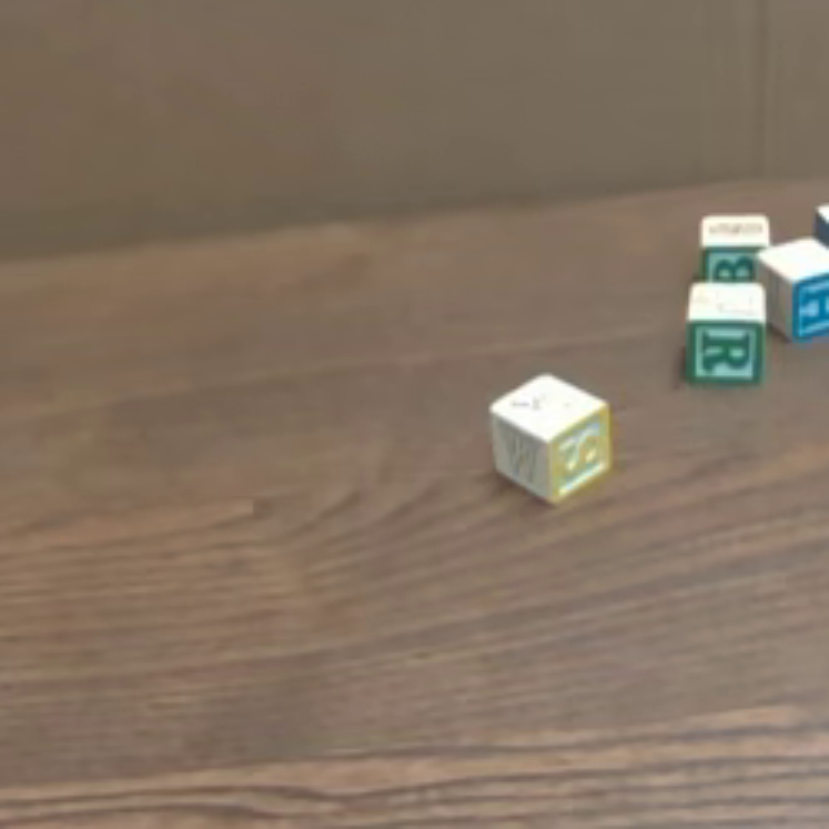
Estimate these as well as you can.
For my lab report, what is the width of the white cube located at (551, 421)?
roughly 42 mm

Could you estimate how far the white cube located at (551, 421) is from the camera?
roughly 378 mm

